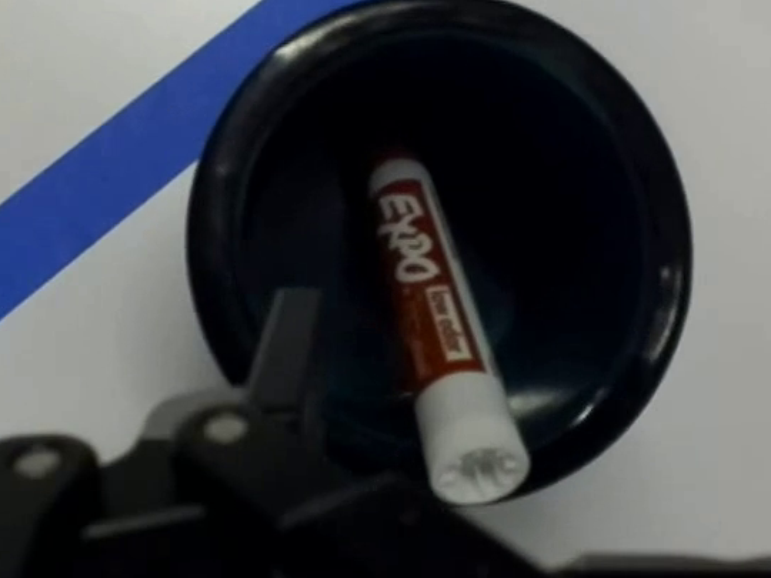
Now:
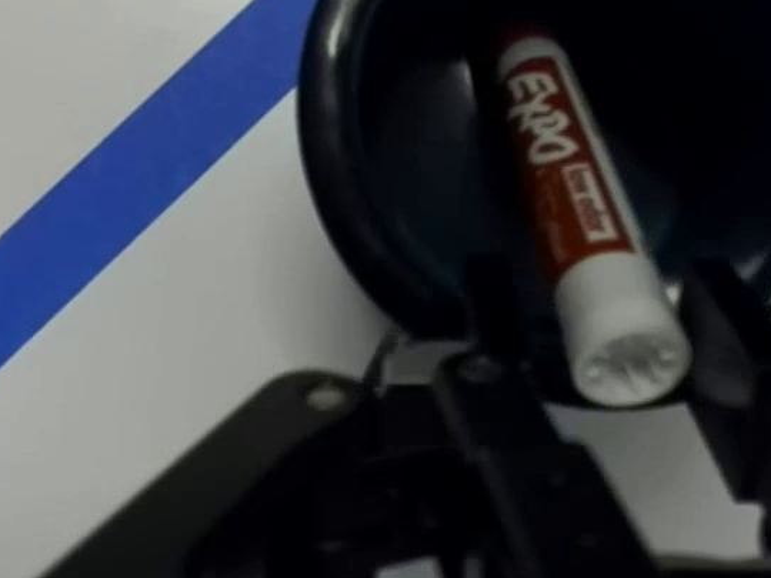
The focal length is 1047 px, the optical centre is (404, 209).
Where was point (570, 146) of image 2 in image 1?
[432, 268]
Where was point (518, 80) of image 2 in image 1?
[388, 200]
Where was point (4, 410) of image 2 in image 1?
out of view
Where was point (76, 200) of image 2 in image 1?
out of view
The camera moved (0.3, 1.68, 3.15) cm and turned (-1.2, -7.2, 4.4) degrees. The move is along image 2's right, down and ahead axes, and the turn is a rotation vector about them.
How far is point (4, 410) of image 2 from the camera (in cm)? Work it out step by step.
Same point in image 1: out of view, so can't triangulate
Depth by eye ≈ 26.3 cm
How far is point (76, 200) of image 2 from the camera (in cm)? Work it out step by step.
Same point in image 1: out of view, so can't triangulate
Depth by eye ≈ 26.8 cm
